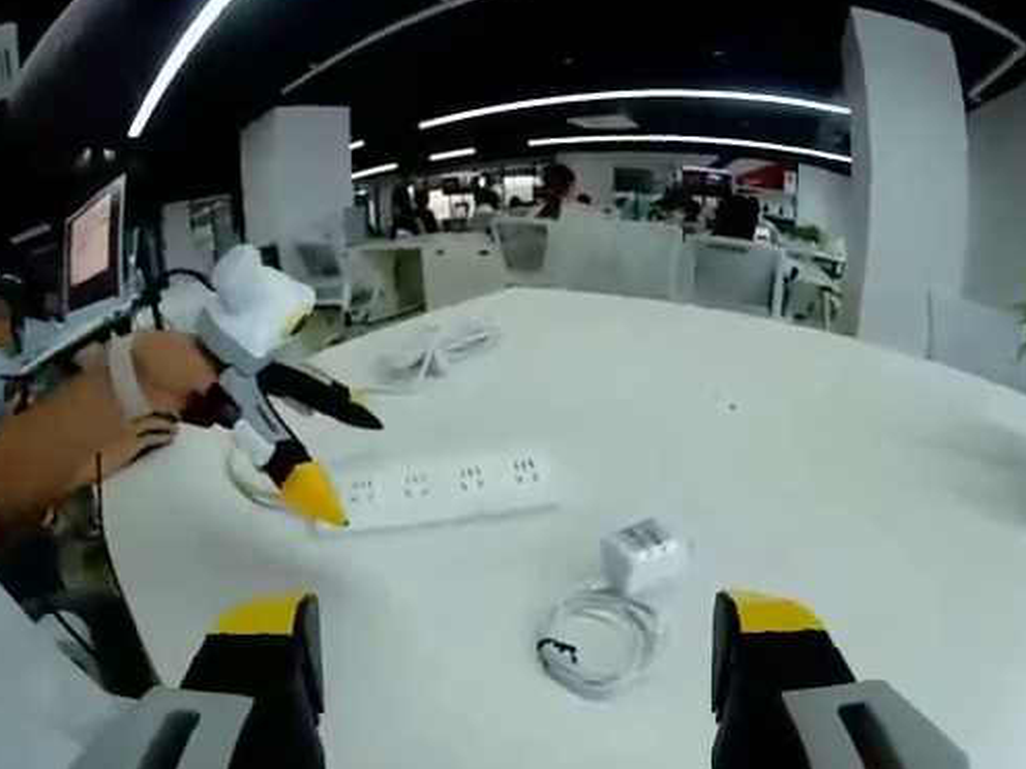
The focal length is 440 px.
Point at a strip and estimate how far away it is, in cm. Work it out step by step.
Location: (445, 488)
Opposite edges: (440, 459), (446, 521)
Size in pixels = √((446 - 440)² + (521 - 459)²) = 62 px
Real size ≈ 5.2 cm
Distance from the camera = focal length · real size / size in pixels = 440 · 5.2 / 62 = 36.9 cm
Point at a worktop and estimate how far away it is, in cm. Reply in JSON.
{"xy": [849, 478], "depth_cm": 34.8}
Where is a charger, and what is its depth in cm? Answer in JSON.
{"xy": [644, 550], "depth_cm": 25.3}
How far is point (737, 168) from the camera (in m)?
4.145
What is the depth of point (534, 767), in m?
0.162
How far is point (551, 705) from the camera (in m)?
0.195
